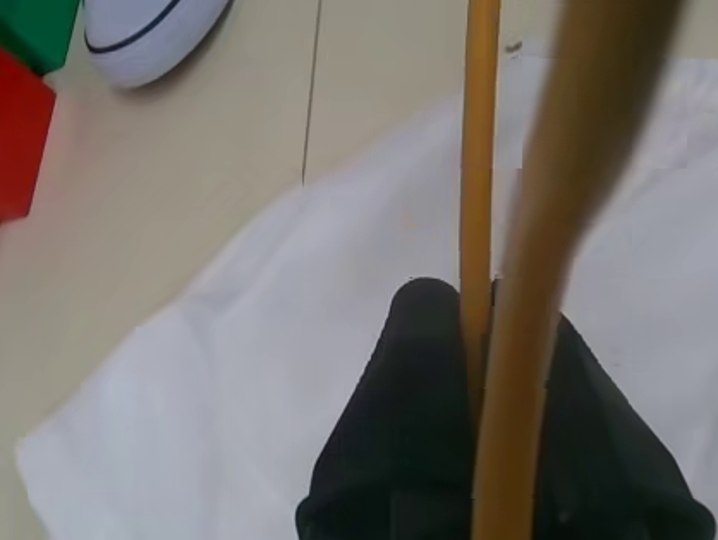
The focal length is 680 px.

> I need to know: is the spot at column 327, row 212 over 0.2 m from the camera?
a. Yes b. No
a.
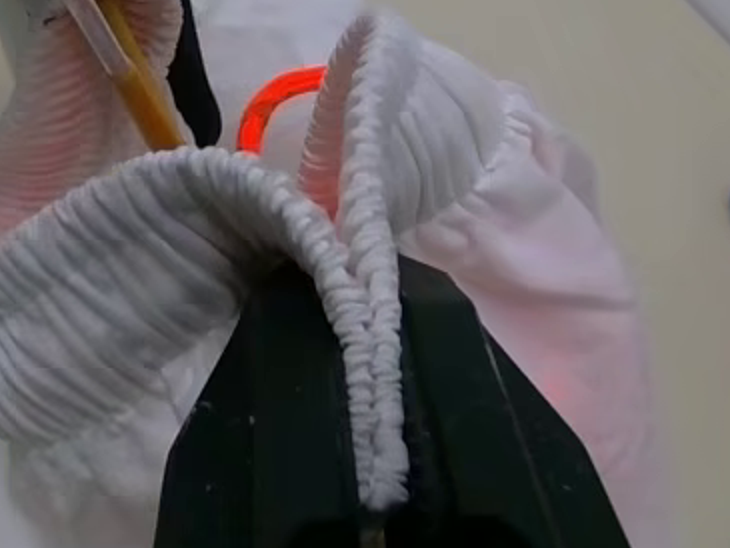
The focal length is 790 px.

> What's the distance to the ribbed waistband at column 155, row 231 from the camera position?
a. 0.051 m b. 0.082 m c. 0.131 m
b.
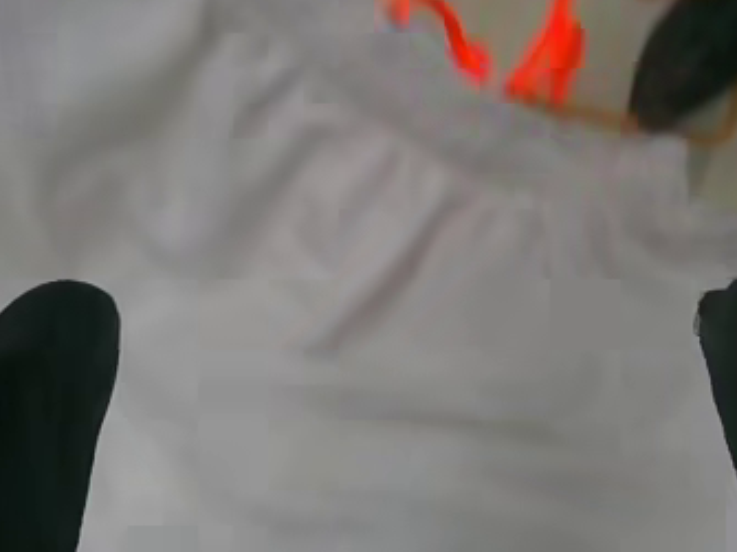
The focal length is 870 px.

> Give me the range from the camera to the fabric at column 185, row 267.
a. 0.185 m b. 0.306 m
b.
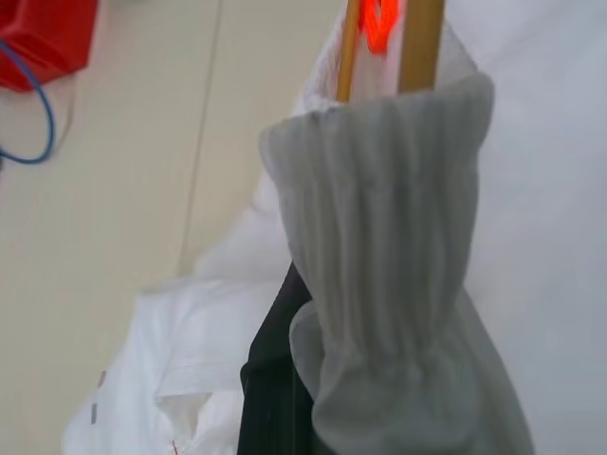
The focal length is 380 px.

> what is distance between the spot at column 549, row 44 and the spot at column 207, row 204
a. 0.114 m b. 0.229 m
b.
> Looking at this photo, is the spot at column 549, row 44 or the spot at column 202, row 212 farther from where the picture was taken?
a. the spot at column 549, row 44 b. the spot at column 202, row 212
b.
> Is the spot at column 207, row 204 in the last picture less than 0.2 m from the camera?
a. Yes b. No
b.
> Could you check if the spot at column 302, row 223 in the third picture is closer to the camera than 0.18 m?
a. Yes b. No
b.
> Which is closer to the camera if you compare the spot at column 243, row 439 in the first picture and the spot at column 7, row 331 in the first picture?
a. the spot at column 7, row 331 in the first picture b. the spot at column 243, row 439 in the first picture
b.
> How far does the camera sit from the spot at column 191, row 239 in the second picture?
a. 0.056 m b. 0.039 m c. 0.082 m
c.
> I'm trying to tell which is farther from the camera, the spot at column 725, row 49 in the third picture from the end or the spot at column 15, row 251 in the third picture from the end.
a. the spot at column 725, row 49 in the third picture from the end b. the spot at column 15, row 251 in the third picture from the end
a.
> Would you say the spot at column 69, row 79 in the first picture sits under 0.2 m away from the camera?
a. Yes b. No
b.
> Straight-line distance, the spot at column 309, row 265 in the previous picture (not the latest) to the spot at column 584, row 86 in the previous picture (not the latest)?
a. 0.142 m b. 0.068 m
a.
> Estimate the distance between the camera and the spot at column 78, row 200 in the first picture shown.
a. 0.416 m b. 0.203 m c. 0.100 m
a.
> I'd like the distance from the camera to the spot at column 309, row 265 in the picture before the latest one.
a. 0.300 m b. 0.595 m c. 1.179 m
a.
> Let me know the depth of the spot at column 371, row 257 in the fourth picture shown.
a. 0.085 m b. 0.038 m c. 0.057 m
a.
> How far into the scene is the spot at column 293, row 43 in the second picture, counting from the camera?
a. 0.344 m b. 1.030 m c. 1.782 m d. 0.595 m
a.
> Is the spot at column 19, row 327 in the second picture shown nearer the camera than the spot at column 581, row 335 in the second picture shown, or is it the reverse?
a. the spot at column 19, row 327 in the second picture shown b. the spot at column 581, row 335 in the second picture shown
a.
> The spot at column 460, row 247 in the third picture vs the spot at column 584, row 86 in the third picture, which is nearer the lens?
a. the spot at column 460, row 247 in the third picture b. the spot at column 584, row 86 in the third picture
a.
